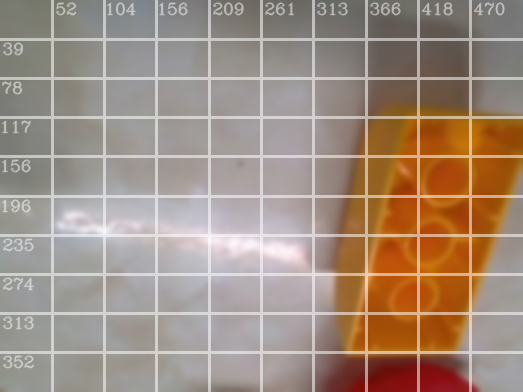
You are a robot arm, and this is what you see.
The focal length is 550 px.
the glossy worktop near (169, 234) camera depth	5 in
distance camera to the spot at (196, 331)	6 in
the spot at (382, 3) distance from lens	5 in
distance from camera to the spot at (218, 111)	5 in
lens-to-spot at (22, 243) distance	5 in
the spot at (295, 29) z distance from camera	5 in
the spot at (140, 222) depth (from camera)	5 in
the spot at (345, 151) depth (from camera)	5 in
